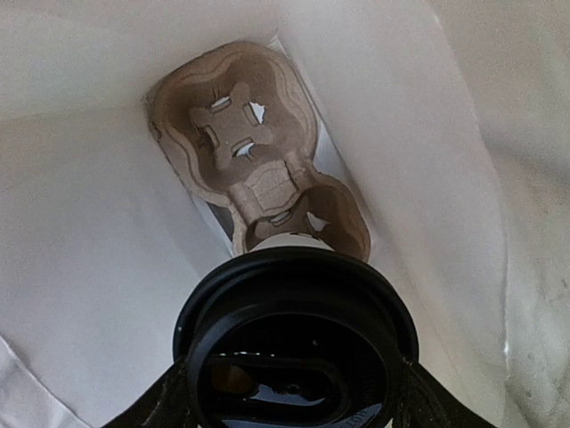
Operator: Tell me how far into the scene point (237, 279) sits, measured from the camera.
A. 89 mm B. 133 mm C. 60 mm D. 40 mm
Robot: A
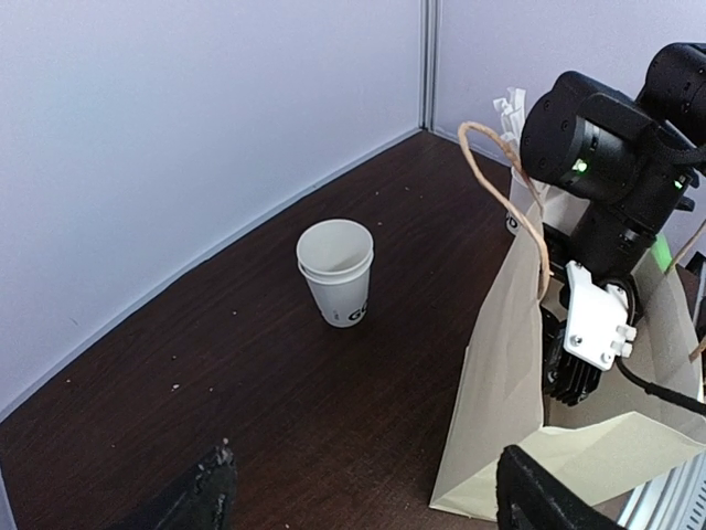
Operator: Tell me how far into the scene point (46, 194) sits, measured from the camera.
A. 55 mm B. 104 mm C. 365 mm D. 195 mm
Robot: C
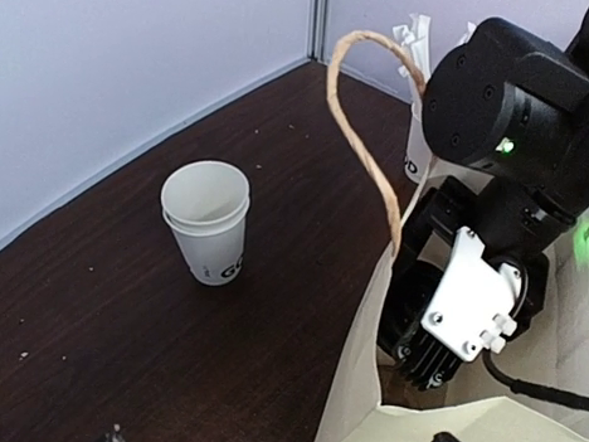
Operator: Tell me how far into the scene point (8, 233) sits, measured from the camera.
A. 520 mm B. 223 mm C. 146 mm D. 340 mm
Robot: A
